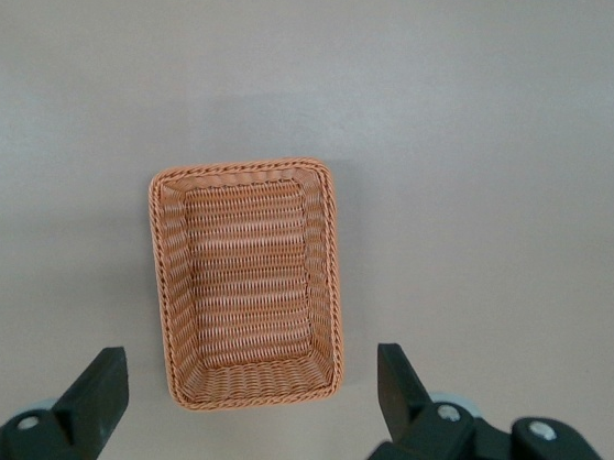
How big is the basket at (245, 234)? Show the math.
True size ≈ 34.2 cm
Opposite edges: (238, 163), (258, 404)
Apparent size = √((258 - 238)² + (404 - 163)²) = 242 px
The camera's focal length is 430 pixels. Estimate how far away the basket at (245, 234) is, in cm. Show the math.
Depth = focal length · true size / apparent size = 430 · 34.2 / 242 = 60.8 cm
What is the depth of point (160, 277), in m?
0.573
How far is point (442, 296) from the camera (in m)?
0.647
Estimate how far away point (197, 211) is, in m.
0.622
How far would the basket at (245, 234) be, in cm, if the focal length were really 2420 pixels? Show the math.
Depth = focal length · true size / apparent size = 2420 · 34.2 / 242 = 342.0 cm
